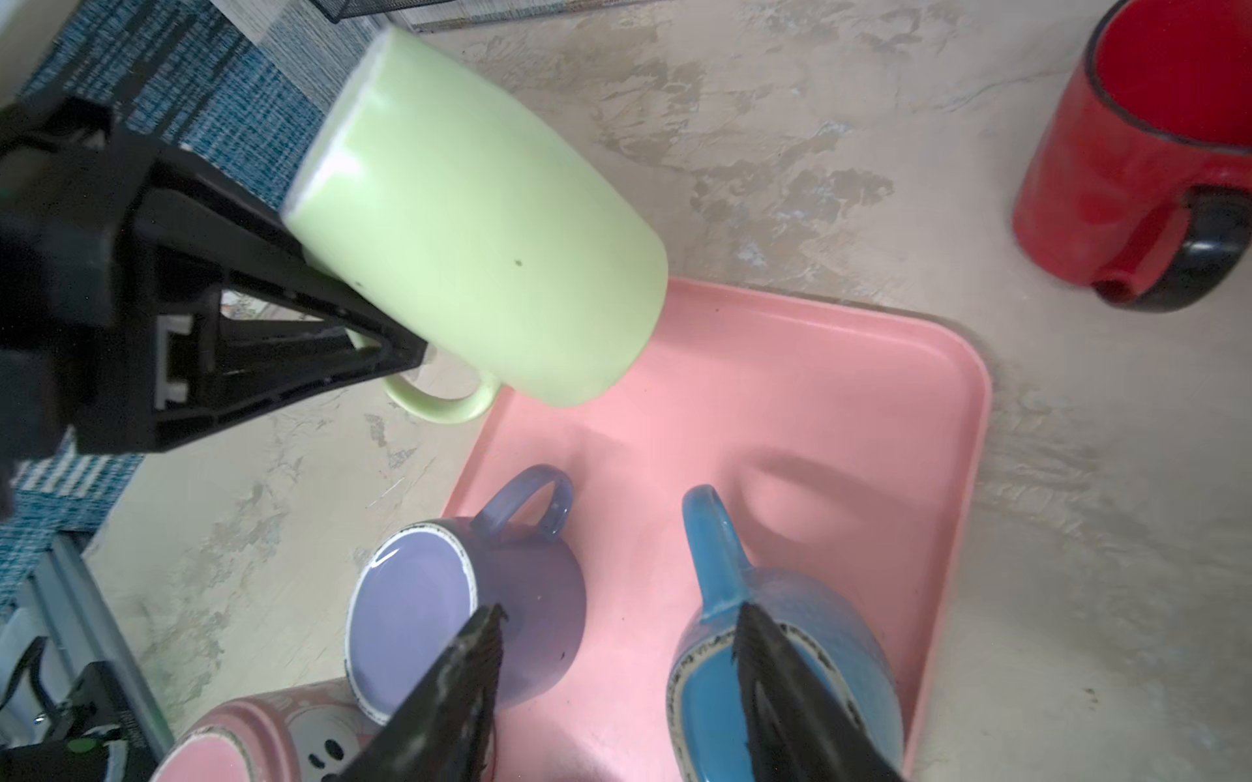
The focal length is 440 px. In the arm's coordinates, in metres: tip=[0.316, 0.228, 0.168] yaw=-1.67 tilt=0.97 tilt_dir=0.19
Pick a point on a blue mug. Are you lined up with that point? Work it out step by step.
Blue mug: pixel (737, 588)
Spot straight below the gripper: (728, 621)
Error right in the picture ≈ 0.019 m
Error up in the picture ≈ 0.010 m
Picture right, in the arm's axes = (cos(yaw), sin(yaw)) = (cos(-1.67), sin(-1.67)) = (-0.099, -0.995)
Picture up, in the arm's axes = (-sin(yaw), cos(yaw)) = (0.995, -0.099)
Move = error right * picture right + error up * picture up = 0.019 * (-0.099, -0.995) + 0.010 * (0.995, -0.099) = (0.008, -0.020) m
Goal = tip + move = (0.316, 0.228) + (0.008, -0.020) = (0.324, 0.208) m
Length of the move = sqrt(0.008^2 + (-0.020)^2) = 0.022 m
Lined up (within 0.02 m)? 0.022 >= 0.02, so no
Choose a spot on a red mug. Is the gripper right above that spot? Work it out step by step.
Red mug: pixel (1132, 216)
Spot straight below the gripper: (728, 621)
Error right in the picture ≈ 0.180 m
Error up in the picture ≈ 0.133 m
Picture right, in the arm's axes = (cos(yaw), sin(yaw)) = (cos(-1.67), sin(-1.67)) = (-0.099, -0.995)
Picture up, in the arm's axes = (-sin(yaw), cos(yaw)) = (0.995, -0.099)
Move = error right * picture right + error up * picture up = 0.180 * (-0.099, -0.995) + 0.133 * (0.995, -0.099) = (0.115, -0.192) m
Goal = tip + move = (0.316, 0.228) + (0.115, -0.192) = (0.431, 0.036) m
Length of the move = sqrt(0.115^2 + (-0.192)^2) = 0.224 m
Lined up (within 0.02 m)? 0.224 >= 0.02, so no
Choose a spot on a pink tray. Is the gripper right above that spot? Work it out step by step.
Pink tray: pixel (810, 405)
Spot straight below the gripper: (728, 621)
Error right in the picture ≈ 0.057 m
Error up in the picture ≈ 0.098 m
Picture right, in the arm's axes = (cos(yaw), sin(yaw)) = (cos(-1.67), sin(-1.67)) = (-0.099, -0.995)
Picture up, in the arm's axes = (-sin(yaw), cos(yaw)) = (0.995, -0.099)
Move = error right * picture right + error up * picture up = 0.057 * (-0.099, -0.995) + 0.098 * (0.995, -0.099) = (0.092, -0.066) m
Goal = tip + move = (0.316, 0.228) + (0.092, -0.066) = (0.408, 0.162) m
Length of the move = sqrt(0.092^2 + (-0.066)^2) = 0.113 m
Lined up (within 0.02 m)? 0.113 >= 0.02, so no
